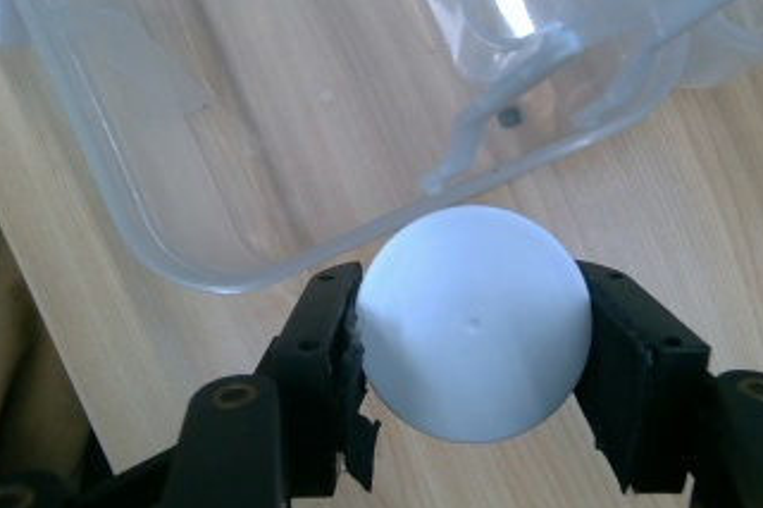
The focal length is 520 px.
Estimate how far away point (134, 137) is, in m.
0.25
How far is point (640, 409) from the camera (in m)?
0.07
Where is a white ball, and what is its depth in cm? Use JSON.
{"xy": [473, 306], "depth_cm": 8.4}
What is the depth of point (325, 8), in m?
0.26
